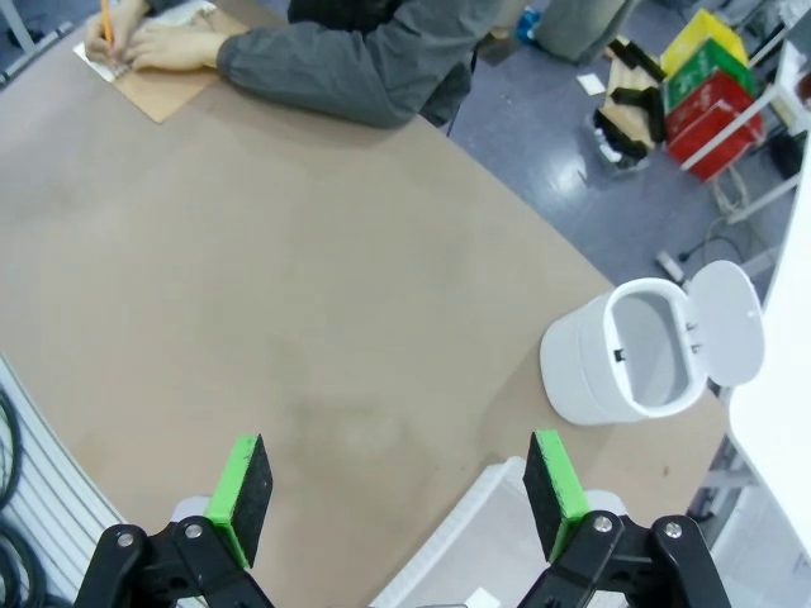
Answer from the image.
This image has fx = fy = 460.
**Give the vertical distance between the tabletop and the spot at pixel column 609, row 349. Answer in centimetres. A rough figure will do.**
14 cm

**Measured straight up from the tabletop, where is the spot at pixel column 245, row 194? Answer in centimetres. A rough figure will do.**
0 cm

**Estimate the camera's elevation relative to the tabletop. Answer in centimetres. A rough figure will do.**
48 cm

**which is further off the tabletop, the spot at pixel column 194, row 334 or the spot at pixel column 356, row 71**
The spot at pixel column 356, row 71

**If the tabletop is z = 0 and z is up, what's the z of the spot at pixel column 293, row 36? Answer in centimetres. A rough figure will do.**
8 cm

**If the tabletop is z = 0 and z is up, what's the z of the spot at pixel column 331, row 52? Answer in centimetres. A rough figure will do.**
9 cm

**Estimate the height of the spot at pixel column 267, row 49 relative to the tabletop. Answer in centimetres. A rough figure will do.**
8 cm

